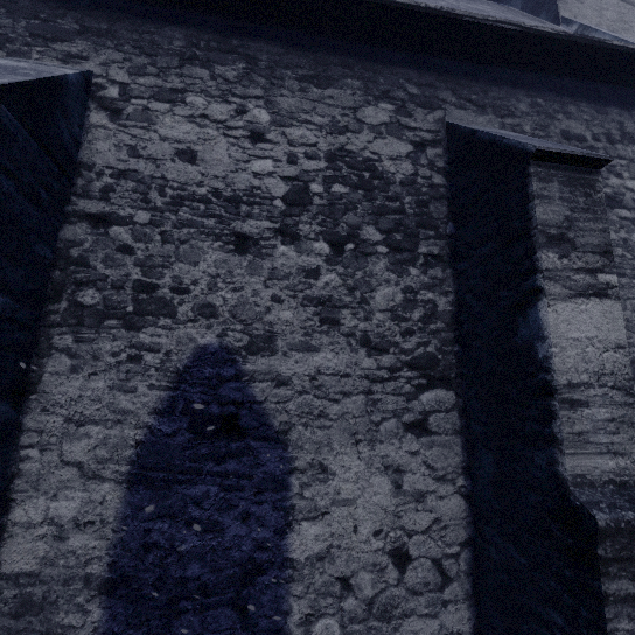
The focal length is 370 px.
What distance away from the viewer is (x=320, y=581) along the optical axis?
302cm

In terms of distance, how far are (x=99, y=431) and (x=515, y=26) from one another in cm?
565

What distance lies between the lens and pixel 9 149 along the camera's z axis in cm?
242

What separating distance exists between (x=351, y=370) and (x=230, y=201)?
194 centimetres

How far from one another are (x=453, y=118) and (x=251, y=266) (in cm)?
289

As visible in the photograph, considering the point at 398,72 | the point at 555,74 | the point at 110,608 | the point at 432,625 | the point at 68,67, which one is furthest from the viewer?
the point at 555,74

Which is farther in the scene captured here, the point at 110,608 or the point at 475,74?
the point at 475,74

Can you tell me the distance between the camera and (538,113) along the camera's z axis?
4.41 metres

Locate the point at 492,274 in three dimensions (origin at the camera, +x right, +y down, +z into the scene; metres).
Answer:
(1.51, -0.38, 3.24)

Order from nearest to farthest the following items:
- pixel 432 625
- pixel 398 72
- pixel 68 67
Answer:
pixel 432 625 → pixel 68 67 → pixel 398 72

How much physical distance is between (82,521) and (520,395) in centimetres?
339

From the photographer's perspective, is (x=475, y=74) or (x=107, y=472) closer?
(x=107, y=472)

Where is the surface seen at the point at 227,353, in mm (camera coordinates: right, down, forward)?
(-780, 300, 3209)

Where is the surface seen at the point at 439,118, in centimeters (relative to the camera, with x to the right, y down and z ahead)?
(136, -223, 412)

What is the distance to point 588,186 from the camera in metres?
2.91

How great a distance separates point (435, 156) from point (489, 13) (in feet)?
20.9

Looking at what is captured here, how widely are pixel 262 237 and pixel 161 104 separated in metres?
1.64

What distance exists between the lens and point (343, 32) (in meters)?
4.06

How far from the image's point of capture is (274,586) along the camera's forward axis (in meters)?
2.95

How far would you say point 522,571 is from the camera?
276cm

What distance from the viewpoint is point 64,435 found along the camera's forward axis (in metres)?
2.86

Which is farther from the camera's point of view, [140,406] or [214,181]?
[214,181]

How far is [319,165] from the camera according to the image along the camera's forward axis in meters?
3.73
